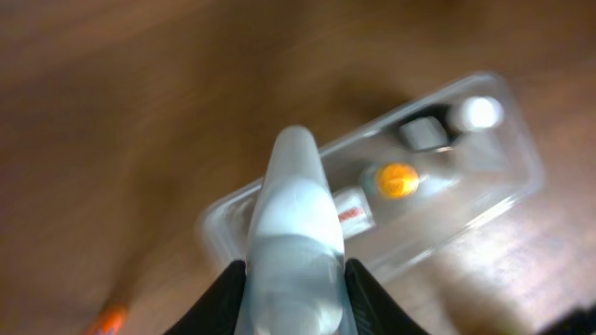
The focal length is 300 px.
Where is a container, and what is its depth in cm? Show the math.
Pixel: (485, 175)
Edges: (394, 110), (459, 233)
Size in the image = sqrt((459 - 394)**2 + (233 - 110)**2) = 139 px
Actual size ~ 18.4 cm
Distance = focal length * actual size / size in the image = 300 * 18.4 / 139 = 39.7 cm
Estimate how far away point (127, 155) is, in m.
0.344
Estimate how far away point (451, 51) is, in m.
0.406
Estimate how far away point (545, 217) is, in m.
0.416
